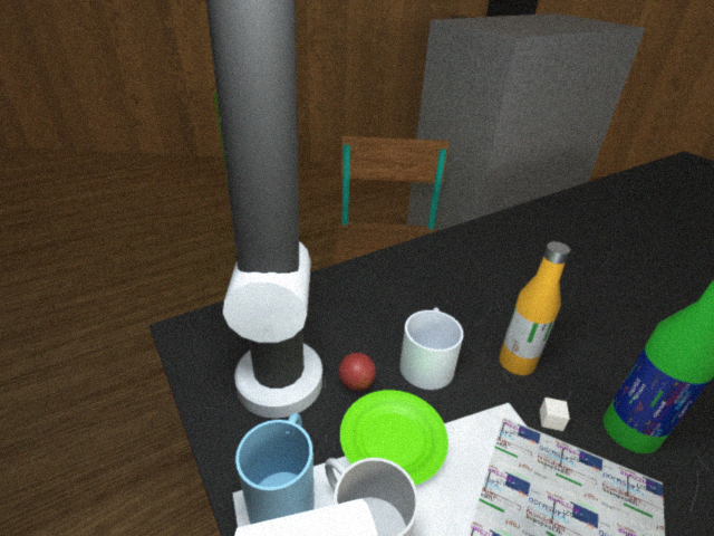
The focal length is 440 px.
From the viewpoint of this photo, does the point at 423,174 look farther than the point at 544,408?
Yes

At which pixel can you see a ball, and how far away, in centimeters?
(357,371), 65.9 centimeters

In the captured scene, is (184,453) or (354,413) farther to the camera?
(184,453)

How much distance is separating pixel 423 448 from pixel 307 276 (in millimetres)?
285

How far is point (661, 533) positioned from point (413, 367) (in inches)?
14.11

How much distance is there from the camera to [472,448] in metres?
0.619

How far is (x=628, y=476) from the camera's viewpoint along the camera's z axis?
0.594 m

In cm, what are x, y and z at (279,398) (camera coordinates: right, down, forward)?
(-11.1, 18.5, 63.4)

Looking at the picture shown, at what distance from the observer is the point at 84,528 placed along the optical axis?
1353 millimetres

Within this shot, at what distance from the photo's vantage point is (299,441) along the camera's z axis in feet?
1.717

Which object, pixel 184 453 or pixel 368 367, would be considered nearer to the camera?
pixel 368 367

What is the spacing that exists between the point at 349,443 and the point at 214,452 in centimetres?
18.3

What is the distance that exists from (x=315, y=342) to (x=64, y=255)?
2323 mm

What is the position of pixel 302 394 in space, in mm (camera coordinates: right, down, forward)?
(-78, 183, 641)

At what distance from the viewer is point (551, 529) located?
536 mm

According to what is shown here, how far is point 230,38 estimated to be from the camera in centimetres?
37.8

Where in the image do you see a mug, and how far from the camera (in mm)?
[378,491], 545 mm

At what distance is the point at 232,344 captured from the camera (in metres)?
0.761

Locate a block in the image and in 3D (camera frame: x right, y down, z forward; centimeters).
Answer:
(553, 414), at (28.1, 20.9, 63.4)

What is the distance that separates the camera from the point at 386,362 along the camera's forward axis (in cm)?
74.1
